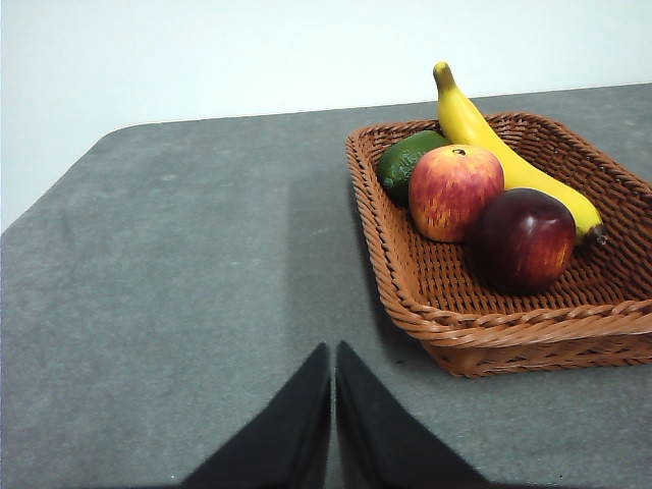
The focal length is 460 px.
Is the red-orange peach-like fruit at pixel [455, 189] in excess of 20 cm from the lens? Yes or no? yes
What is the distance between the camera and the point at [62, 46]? about 62.8 cm
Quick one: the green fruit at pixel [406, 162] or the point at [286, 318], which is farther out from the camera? the green fruit at pixel [406, 162]
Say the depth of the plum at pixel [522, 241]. about 27.4 cm
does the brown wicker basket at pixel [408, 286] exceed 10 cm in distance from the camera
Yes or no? yes
